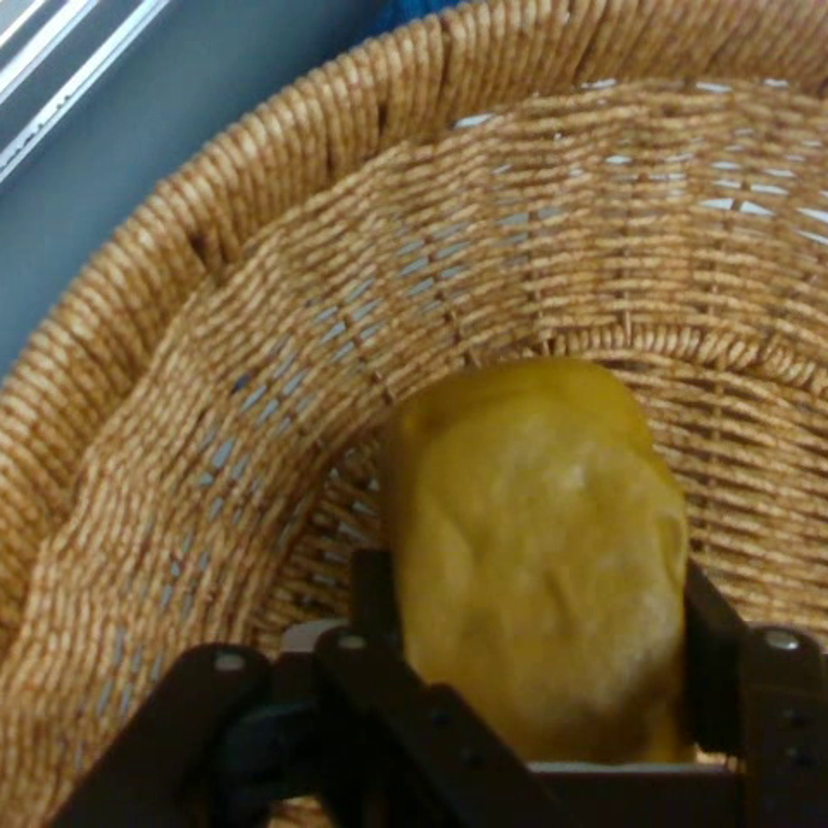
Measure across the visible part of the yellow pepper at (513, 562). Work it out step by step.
True size ≈ 4.2 cm
Edges: (393, 565), (686, 558)
Size in the image = √((686 - 393)² + (565 - 558)²) = 293 px
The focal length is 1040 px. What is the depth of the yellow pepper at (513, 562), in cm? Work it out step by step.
Distance = focal length × true size / size in the image = 1040 × 4.2 / 293 = 14.9 cm
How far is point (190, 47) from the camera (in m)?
0.430
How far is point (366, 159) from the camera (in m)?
0.194
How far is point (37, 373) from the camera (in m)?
0.161
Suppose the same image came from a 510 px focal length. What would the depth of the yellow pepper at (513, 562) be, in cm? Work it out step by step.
Distance = focal length × true size / size in the image = 510 × 4.2 / 293 = 7.3 cm
